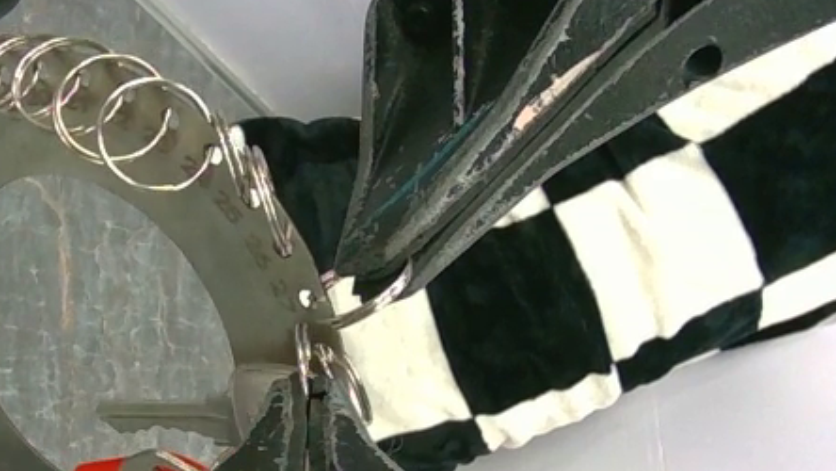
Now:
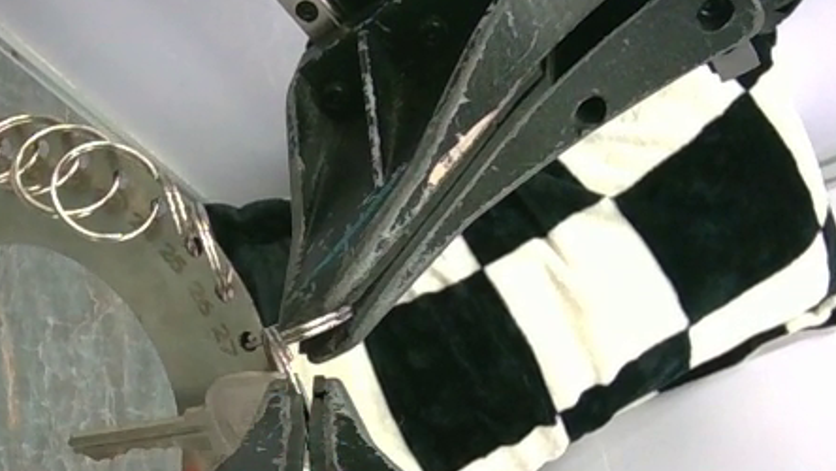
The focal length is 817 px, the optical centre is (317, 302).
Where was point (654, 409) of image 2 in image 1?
[714, 367]
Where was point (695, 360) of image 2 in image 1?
[765, 321]
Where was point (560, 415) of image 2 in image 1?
[615, 364]
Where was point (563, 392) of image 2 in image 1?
[622, 342]
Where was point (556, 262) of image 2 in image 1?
[630, 208]
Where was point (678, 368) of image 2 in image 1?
[746, 327]
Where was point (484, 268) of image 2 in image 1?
[554, 207]
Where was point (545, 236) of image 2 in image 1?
[621, 179]
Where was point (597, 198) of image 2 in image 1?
[683, 143]
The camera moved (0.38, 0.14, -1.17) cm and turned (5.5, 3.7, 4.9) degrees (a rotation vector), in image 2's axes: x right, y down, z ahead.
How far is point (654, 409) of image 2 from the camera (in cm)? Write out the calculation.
Same point in image 1: (714, 367)
Lens distortion: small
With the camera's turn undone = (714, 367) rotated by (-5.5, -3.7, -4.9) degrees = (662, 412)
Parallax in x = 662 - 654 = 8 px, too small to triangulate
Estimated depth: about 86.8 cm
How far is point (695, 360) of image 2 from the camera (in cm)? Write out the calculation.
Same point in image 1: (765, 321)
Lens distortion: small
With the camera's turn undone = (765, 321) rotated by (-5.5, -3.7, -4.9) degrees = (704, 363)
Parallax in x = 704 - 695 = 9 px, too small to triangulate
Estimated depth: about 78.0 cm
